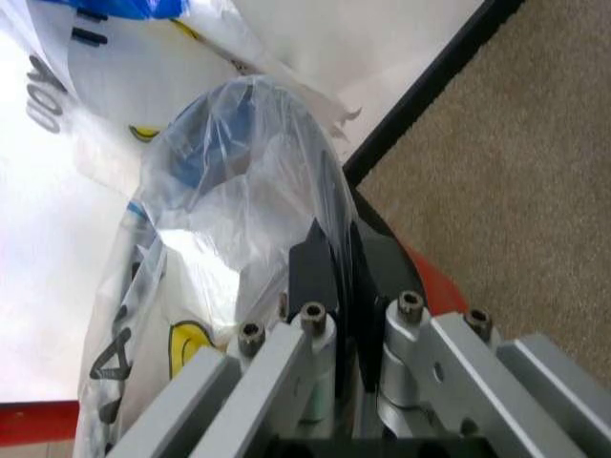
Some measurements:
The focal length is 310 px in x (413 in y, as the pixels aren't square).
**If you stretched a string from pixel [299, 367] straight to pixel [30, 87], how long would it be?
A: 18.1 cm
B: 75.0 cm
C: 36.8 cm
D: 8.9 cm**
C

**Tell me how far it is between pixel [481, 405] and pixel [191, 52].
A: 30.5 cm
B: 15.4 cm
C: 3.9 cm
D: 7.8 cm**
A

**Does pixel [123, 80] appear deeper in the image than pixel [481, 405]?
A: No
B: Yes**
B

